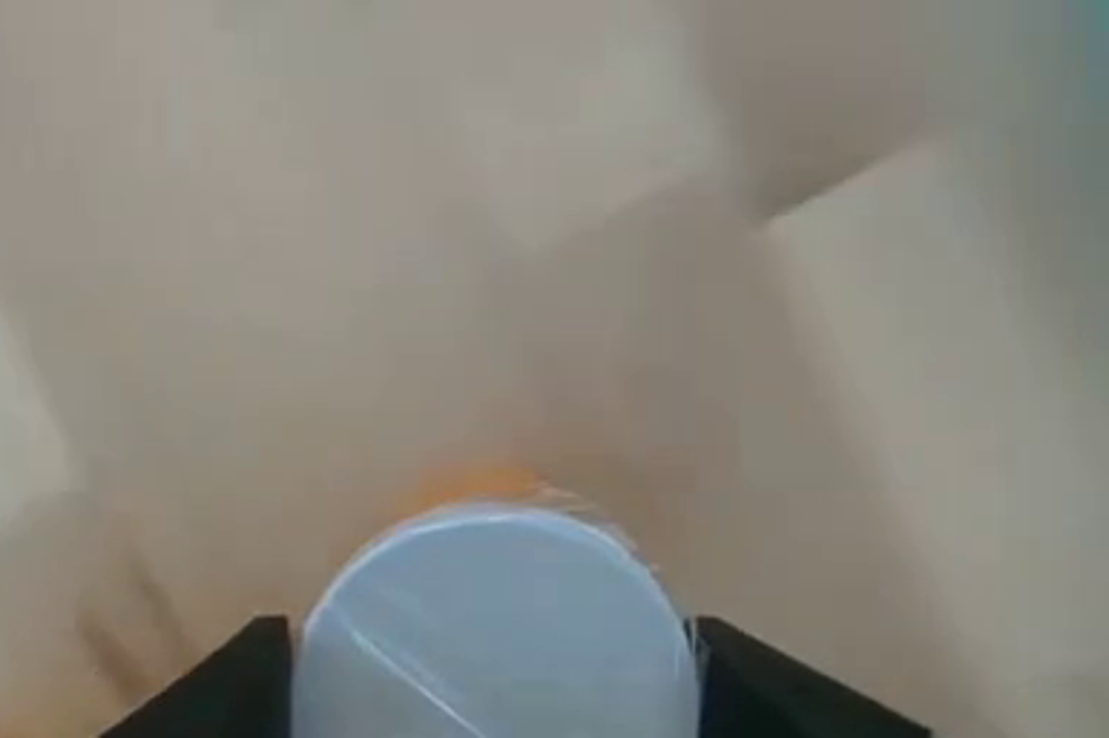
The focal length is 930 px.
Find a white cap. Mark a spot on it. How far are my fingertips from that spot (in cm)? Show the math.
Where the fingertips would meet: pixel (510, 663), depth: about 10.9 cm
White cap: pixel (498, 679), depth: about 8.7 cm
Forward = object depth - fingertip depth = 8.7 - 10.9 = -2.2 cm
Right of the fingertips: about -0.3 cm
Down from the fingertips: about -0.2 cm
Total distance = sqrt(forward^2 + right^2 + down^2) = sqrt((-2.2)^2 + (-0.3)^2 + (-0.2)^2) = 2.2 cm
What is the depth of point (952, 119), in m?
0.170
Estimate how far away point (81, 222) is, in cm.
17.3
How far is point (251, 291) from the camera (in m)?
0.174
